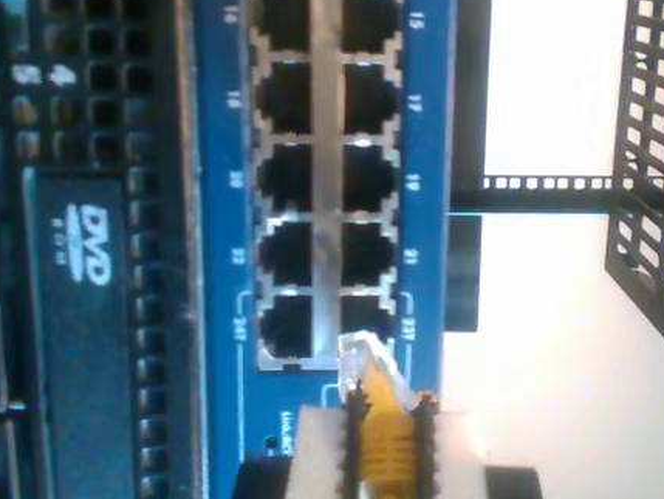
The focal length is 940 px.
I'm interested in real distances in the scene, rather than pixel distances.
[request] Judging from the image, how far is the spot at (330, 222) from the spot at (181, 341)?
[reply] Looks like 0.032 m.
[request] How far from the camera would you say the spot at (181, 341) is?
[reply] 0.162 m from the camera.
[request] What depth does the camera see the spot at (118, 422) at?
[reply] Looks like 0.166 m.
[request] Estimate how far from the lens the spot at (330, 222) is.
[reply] It's 0.166 m away.
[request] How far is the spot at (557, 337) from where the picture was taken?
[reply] Its depth is about 2.895 m.
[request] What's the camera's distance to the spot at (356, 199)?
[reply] It's about 0.166 m away.
